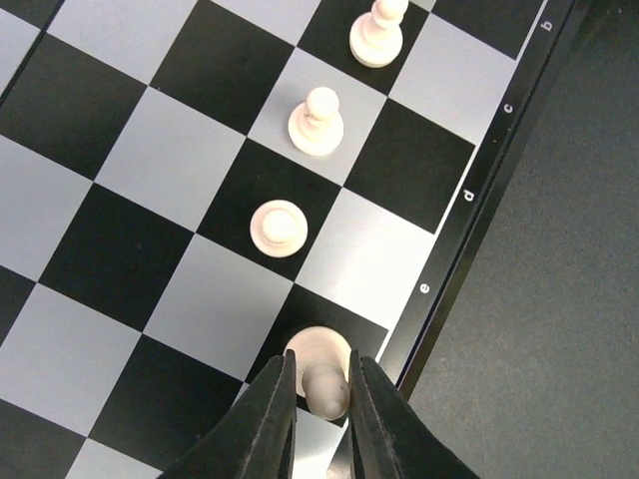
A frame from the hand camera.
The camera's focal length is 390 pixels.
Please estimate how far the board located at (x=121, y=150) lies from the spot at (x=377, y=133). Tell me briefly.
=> Roughly 75 mm.
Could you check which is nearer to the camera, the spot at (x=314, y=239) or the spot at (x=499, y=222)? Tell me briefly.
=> That's the spot at (x=314, y=239).
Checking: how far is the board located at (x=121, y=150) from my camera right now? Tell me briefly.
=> I'd say 110 mm.
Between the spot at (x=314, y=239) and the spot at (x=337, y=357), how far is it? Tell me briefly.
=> About 34 mm apart.
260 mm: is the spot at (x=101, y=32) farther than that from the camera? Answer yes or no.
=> No.
